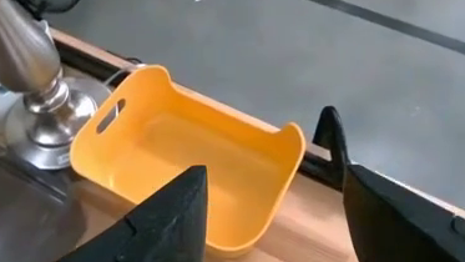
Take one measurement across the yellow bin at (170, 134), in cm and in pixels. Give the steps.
True size ~ 20.9 cm
Opposite edges: (106, 101), (278, 202)
Size in pixels = sqrt((278 - 106)**2 + (202 - 101)**2) = 199 px
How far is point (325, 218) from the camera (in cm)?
42.8
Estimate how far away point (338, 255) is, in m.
0.407
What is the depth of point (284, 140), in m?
0.418
